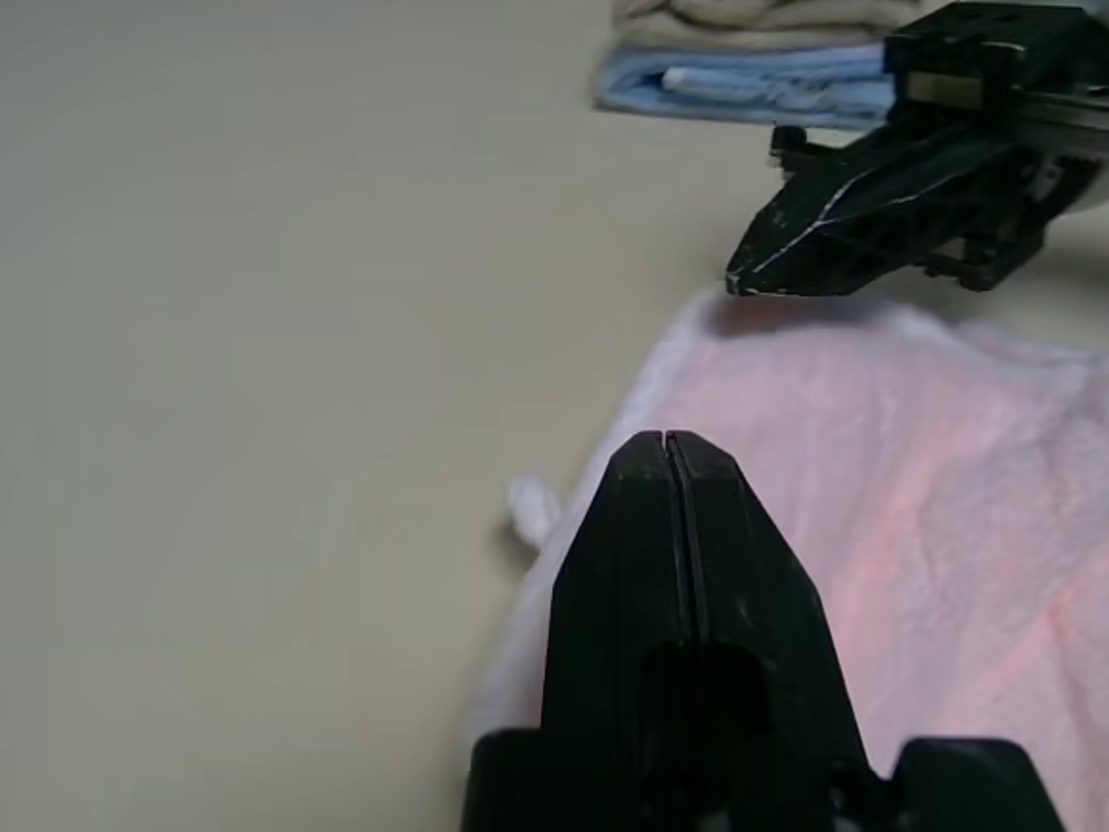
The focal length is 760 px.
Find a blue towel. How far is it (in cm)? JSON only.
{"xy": [828, 87], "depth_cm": 40.5}
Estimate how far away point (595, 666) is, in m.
0.077
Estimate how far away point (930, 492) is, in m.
0.165
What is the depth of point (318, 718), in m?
0.170
